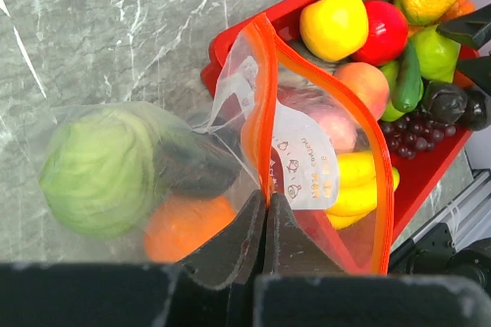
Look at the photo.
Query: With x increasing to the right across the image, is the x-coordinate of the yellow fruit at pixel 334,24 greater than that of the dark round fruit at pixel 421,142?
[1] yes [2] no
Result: [2] no
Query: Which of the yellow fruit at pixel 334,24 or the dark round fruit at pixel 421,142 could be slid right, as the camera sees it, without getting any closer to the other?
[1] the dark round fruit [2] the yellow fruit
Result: [1] the dark round fruit
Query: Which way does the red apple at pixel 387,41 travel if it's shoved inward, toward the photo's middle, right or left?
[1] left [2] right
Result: [1] left
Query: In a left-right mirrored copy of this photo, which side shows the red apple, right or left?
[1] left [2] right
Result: [1] left
